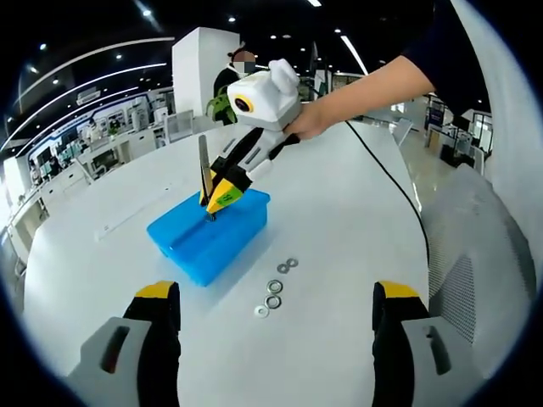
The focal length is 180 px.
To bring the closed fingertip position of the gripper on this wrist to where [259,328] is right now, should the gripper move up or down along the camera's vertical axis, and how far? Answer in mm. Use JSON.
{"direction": "down", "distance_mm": 73}

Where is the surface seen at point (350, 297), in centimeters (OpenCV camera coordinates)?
(9.1, 11.2, 18.1)

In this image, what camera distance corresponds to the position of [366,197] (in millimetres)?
363

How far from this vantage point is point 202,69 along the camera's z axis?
86.55 inches

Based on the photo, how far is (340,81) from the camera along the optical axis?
4.830 meters

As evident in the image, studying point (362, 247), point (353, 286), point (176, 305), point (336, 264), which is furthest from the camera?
point (362, 247)

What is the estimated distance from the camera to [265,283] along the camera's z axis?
206 mm

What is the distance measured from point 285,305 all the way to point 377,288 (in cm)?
12.3

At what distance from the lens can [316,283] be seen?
0.203 m

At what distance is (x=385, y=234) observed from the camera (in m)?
0.265

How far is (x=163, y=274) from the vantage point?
207 millimetres

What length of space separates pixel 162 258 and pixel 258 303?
0.548 ft

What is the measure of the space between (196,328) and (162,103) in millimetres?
6203

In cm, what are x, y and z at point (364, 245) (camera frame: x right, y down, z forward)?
(13.8, 6.4, 24.9)

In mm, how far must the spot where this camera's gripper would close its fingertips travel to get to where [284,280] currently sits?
101

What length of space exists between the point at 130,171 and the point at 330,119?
0.785 m

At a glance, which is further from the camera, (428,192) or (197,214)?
(428,192)

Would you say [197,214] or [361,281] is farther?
[197,214]

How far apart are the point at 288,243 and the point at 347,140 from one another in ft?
2.416

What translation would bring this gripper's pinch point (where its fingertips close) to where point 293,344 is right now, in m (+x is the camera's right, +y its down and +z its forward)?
(0.016, 0.083, 0.024)

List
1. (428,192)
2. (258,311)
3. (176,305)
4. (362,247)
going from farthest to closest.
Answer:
1. (428,192)
2. (362,247)
3. (258,311)
4. (176,305)

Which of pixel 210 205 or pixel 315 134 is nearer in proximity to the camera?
pixel 210 205

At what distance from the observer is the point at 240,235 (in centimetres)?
23.8

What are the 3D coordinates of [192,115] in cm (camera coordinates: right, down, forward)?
(-117.2, -125.5, 211.3)

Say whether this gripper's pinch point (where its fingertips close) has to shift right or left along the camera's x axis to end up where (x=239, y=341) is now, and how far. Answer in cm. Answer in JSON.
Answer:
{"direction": "left", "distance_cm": 4.0}

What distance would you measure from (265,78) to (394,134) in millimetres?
1231

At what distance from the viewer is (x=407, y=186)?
40.1 centimetres
